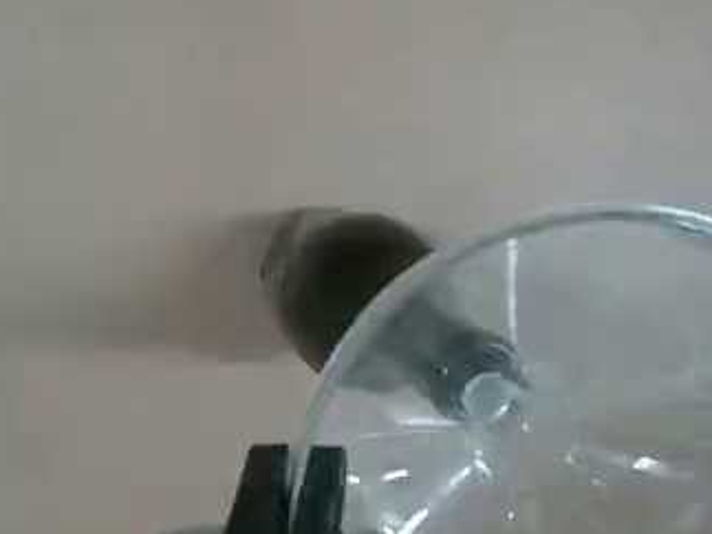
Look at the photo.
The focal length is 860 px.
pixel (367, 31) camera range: 0.535m.
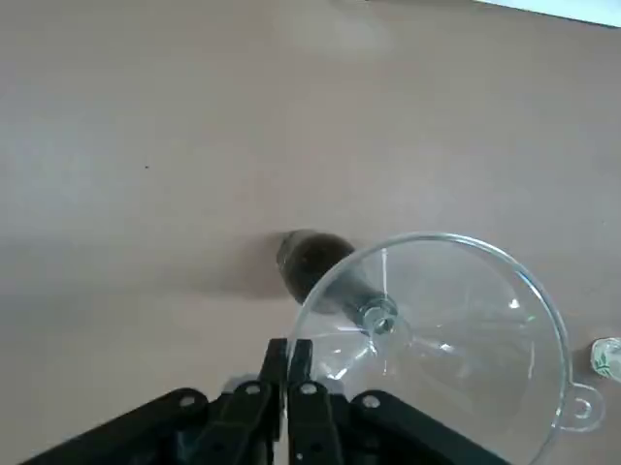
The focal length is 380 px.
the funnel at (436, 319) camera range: 0.172m.
